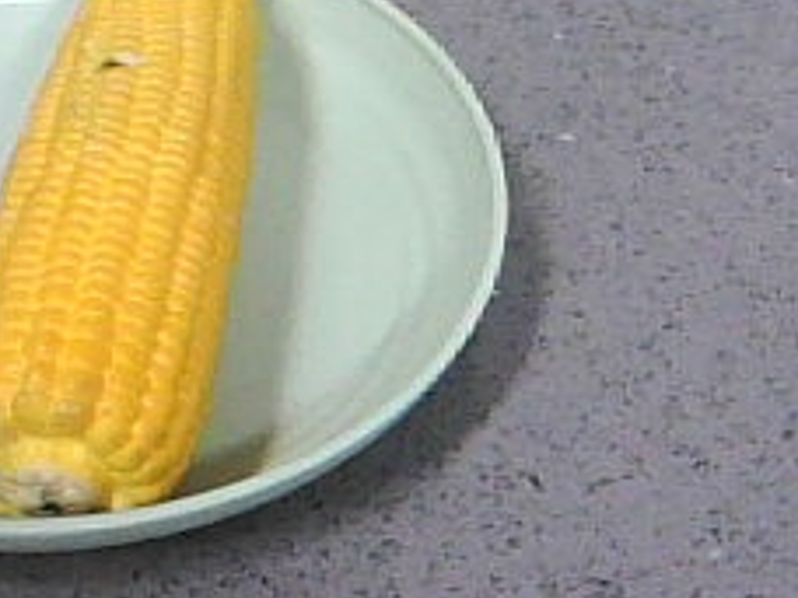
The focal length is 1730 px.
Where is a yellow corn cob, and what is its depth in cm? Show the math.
Pixel: (89, 330)
Opposite edges: (9, 182), (234, 234)
Apparent size = sqrt((234 - 9)^2 + (234 - 182)^2) = 231 px
Actual size: about 4.5 cm
Distance = focal length * actual size / apparent size = 1730 * 4.5 / 231 = 33.7 cm
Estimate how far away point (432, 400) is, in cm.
37.1
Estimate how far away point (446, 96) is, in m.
0.403
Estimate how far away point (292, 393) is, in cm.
35.8
